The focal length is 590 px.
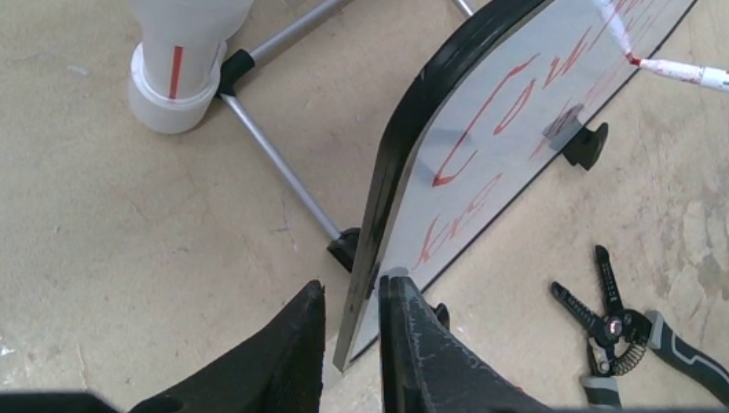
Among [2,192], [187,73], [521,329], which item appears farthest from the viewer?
[521,329]

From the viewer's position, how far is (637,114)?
38.8 cm

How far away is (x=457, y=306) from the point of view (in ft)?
1.050

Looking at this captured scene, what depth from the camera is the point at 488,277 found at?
0.329 m

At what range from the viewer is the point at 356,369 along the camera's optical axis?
29.6 centimetres

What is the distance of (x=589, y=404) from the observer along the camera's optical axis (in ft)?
1.118

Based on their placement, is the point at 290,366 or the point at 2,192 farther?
the point at 2,192

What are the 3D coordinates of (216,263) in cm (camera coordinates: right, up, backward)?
(-6.8, -2.6, -27.9)

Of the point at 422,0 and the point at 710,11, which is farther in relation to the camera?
the point at 710,11

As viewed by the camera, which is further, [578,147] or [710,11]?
[710,11]

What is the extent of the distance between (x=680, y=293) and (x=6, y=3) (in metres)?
0.412

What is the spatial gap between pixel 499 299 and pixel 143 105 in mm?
209

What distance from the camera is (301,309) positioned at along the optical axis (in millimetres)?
124

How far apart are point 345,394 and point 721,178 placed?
0.312 metres

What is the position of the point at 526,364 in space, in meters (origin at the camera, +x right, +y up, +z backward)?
(0.091, -0.089, -0.331)

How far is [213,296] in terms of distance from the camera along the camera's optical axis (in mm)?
276

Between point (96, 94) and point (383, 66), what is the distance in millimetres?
144

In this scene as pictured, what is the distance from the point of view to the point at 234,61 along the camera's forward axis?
28.4 centimetres

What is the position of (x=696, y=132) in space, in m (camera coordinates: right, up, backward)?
(0.238, 0.053, -0.408)

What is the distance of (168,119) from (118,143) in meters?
0.037

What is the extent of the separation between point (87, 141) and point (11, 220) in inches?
1.77

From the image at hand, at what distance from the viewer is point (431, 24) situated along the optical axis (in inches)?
13.33

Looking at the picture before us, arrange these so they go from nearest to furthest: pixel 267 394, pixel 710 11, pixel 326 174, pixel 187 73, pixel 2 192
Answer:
pixel 267 394 → pixel 187 73 → pixel 2 192 → pixel 326 174 → pixel 710 11
